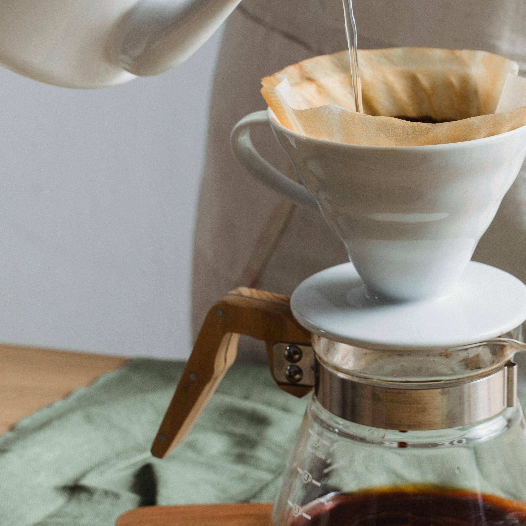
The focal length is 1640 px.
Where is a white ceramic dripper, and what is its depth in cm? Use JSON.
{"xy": [397, 199], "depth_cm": 66.3}
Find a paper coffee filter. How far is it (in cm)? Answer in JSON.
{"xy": [405, 96], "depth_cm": 74.2}
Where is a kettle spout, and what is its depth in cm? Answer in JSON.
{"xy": [205, 3], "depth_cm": 67.2}
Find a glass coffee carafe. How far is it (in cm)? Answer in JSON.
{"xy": [413, 482], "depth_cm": 72.2}
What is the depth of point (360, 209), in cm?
67.6
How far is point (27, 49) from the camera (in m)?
0.676
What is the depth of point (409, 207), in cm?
66.5
